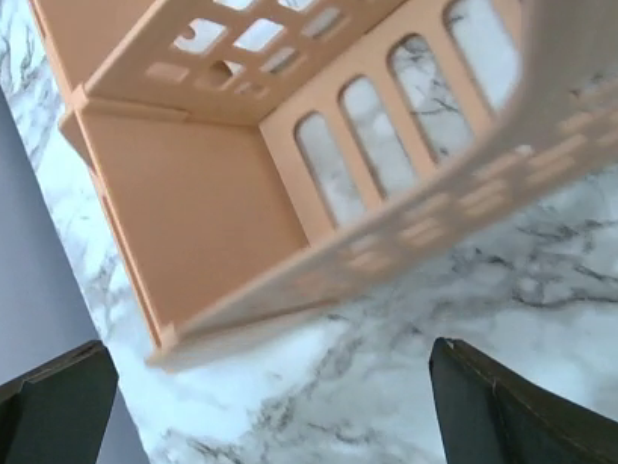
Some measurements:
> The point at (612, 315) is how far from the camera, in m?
about 0.182 meters
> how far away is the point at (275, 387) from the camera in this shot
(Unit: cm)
about 26.1 centimeters
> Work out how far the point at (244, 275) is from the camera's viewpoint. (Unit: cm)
about 21.0 centimeters
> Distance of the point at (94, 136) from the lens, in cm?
about 18.6 centimeters
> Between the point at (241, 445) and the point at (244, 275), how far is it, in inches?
about 4.3 inches
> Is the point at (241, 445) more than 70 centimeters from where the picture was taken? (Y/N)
N
